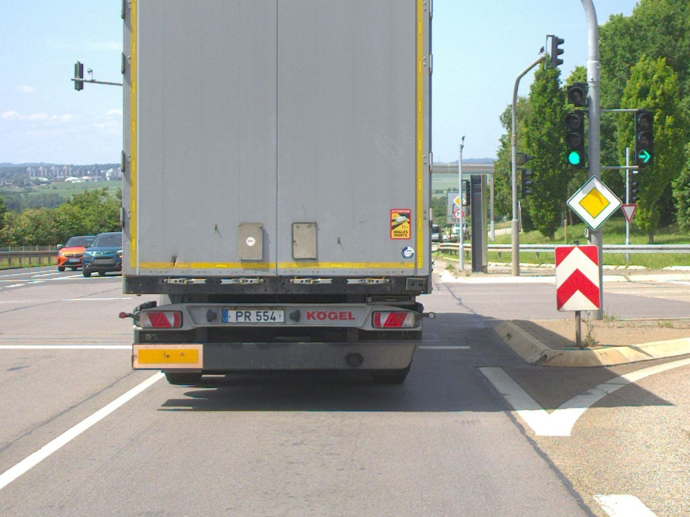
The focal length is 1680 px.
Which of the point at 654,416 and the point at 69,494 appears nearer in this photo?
the point at 69,494

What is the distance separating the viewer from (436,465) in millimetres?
10916

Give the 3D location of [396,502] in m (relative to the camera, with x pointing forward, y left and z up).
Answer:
(9.38, -0.29, -1.35)

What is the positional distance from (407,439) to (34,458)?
10.0 ft

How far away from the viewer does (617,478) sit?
1035 centimetres

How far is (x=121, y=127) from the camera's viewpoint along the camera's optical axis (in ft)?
43.4

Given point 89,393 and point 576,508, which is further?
point 89,393

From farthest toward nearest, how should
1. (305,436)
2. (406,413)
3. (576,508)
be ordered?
(406,413) > (305,436) > (576,508)

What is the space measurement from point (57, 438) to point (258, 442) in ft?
5.16

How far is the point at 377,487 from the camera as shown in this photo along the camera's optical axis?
32.6ft

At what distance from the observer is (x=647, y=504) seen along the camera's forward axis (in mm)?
9444

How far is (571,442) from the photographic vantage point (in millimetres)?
12172

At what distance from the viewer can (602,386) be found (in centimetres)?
1664

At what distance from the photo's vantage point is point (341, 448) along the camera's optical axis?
1181 centimetres

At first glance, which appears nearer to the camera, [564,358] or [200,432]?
[200,432]

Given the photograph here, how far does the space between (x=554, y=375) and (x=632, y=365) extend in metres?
1.50

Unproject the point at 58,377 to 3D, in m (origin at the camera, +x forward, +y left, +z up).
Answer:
(17.31, 2.94, -1.22)

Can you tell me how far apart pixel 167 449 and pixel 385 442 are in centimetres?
158

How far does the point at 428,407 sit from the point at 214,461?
3.15 metres

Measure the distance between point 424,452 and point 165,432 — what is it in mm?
2411

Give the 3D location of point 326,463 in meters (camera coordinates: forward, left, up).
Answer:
(11.00, 0.12, -1.33)

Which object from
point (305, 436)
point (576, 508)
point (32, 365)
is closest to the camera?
point (576, 508)

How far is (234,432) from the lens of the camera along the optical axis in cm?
1305
